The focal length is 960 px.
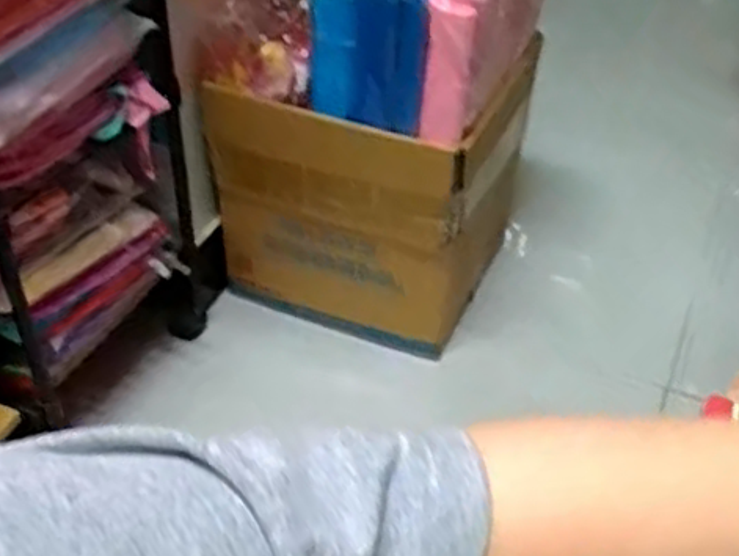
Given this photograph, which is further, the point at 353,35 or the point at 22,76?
the point at 353,35

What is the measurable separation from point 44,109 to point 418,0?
38.2 centimetres

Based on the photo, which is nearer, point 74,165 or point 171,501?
point 171,501

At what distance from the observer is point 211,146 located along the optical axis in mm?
1205

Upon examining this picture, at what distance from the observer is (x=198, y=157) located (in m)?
1.201

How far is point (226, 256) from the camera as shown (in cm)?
133.4

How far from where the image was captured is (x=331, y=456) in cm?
23.2

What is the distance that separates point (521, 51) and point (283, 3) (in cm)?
29.8

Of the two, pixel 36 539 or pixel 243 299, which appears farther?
pixel 243 299

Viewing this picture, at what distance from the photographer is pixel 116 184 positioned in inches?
42.11

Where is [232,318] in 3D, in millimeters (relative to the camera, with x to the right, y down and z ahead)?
(-185, 55, 1317)

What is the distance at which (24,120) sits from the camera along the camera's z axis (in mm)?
875

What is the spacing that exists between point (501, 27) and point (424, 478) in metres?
0.913

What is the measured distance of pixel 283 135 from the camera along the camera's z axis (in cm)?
111.1

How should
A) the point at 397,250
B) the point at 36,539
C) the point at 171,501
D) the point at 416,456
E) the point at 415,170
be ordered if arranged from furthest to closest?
the point at 397,250 > the point at 415,170 > the point at 416,456 > the point at 171,501 > the point at 36,539

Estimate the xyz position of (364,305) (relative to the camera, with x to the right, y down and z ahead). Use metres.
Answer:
(-0.006, 0.037, 1.282)

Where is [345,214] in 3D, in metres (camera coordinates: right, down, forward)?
(-0.028, -0.077, 1.172)

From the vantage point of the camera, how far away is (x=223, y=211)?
1262 mm

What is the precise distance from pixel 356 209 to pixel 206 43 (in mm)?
253

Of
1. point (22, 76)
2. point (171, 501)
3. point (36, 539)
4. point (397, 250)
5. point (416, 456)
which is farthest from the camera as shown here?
point (397, 250)

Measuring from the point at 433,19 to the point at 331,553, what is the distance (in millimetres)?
843

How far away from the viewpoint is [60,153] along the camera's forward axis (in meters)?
0.929

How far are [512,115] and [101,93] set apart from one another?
1.688 ft
